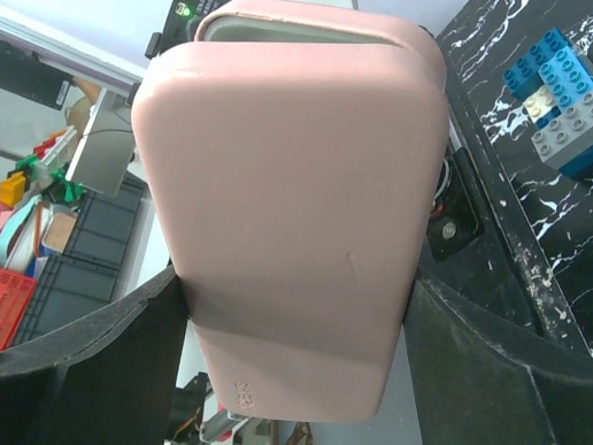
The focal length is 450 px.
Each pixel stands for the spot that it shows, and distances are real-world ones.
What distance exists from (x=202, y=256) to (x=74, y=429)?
0.06 metres

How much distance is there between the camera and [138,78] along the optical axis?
75.9 centimetres

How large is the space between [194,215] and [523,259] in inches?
15.51

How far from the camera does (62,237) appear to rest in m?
2.34

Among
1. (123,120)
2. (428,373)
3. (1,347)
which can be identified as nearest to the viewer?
(428,373)

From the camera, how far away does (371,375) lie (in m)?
0.16

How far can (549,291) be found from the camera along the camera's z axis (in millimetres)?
387

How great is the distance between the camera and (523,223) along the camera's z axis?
0.43 metres

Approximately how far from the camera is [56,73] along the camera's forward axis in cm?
87.4

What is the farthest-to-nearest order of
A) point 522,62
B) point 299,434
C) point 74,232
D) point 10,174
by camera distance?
point 10,174, point 74,232, point 299,434, point 522,62

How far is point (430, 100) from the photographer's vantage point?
91 mm

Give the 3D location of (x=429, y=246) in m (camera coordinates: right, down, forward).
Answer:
(0.159, 0.029, 0.538)

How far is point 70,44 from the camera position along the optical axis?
0.72m

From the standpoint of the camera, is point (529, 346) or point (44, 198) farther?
point (44, 198)

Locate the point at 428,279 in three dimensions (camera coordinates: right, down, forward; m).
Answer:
(0.037, 0.016, 0.126)

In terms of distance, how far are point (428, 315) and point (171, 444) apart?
101.6 centimetres

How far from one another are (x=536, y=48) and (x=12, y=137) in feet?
10.45

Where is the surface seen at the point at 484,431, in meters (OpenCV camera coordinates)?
(0.035, 0.039, 0.083)

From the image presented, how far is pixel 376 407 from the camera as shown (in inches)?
6.72

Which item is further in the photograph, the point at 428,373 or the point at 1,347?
the point at 1,347

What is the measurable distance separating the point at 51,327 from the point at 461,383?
231.9cm

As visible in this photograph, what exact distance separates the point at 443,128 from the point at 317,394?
0.11m

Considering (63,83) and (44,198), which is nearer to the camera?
(63,83)
